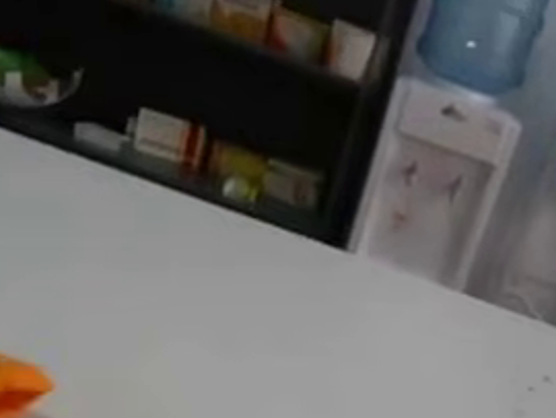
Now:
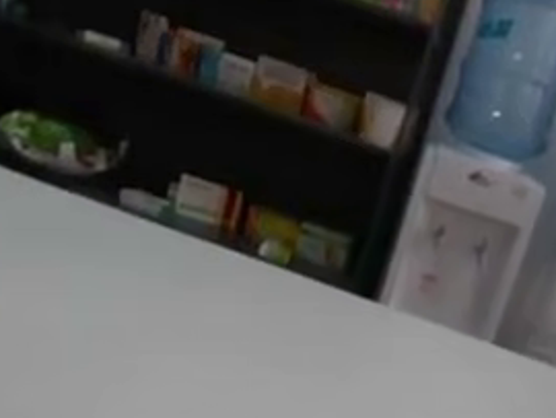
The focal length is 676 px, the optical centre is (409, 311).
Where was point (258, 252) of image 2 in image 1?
[222, 192]
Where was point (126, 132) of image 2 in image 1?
[79, 62]
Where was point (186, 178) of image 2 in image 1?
[145, 111]
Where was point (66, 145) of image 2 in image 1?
[13, 74]
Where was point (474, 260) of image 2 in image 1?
[447, 199]
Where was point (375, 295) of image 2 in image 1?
[345, 238]
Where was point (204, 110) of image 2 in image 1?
[162, 37]
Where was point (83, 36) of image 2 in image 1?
out of view
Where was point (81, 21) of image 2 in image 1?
out of view
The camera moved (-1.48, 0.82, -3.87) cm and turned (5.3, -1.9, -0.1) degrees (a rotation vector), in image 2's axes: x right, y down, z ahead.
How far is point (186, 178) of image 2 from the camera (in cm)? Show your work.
Same point in image 1: (145, 111)
Lens distortion: small
With the camera's turn undone = (145, 111) rotated by (-5.3, 1.9, 0.1) degrees = (176, 179)
Disparity in x = 176 - 186 = -10 px
Pixels from centre = 176 - 409 = -233 px
Depth = (focal length * move right - pixels from centre * move ahead) / disparity = (676 * (-1.48) - (-233) * (-3.87)) / (-10) = (-1000.48 - 901.71) / (-10) = -1902.19 / (-10) = 190.2 cm
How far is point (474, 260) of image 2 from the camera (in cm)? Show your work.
Same point in image 1: (447, 199)
Lens distortion: small
With the camera's turn undone = (447, 199) rotated by (-5.3, 1.9, 0.1) degrees = (469, 262)
Disparity in x = 469 - 474 = -5 px, too small to triangulate
Estimated depth ~ 162.4 cm
